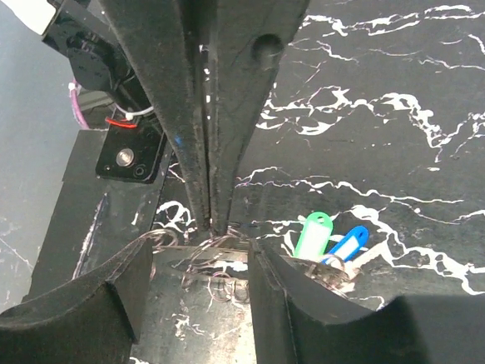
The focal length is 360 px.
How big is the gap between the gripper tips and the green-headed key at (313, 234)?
16.2 cm.

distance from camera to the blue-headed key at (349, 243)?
Its depth is about 27.7 cm.

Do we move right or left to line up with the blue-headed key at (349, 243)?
Right, as far as I can tell.

